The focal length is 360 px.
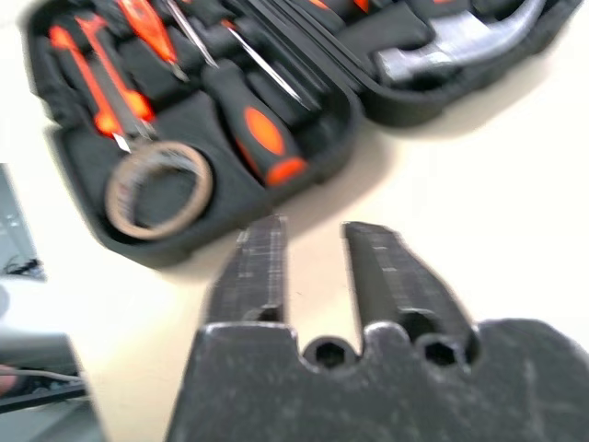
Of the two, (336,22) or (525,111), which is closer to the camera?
(525,111)

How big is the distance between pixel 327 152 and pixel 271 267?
0.096m

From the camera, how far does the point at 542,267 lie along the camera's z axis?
0.149 meters

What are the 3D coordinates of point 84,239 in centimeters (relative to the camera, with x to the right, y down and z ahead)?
(-11.1, 1.2, 19.5)

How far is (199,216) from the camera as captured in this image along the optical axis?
16.5cm

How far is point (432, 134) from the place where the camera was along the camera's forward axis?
0.187 meters

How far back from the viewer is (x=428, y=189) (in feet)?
0.565

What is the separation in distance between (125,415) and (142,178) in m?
0.108

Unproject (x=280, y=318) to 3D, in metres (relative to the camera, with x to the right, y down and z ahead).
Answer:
(-0.002, 0.020, 0.072)

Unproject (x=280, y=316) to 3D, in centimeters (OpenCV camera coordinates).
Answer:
(-0.2, 1.9, 7.2)

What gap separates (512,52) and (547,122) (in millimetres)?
39

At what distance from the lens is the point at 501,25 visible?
19.5cm

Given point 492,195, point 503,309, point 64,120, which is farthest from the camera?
point 64,120

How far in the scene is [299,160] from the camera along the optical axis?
0.173 m

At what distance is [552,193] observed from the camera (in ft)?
0.535

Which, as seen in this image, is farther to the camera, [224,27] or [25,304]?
[25,304]

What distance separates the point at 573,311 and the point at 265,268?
0.133 meters

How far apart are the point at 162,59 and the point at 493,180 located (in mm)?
197

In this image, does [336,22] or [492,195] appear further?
[336,22]

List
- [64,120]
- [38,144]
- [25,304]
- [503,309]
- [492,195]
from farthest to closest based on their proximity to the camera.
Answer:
[25,304] → [38,144] → [64,120] → [492,195] → [503,309]

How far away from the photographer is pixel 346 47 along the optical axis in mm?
199

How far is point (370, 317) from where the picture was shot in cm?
8.0

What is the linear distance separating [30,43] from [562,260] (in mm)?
330
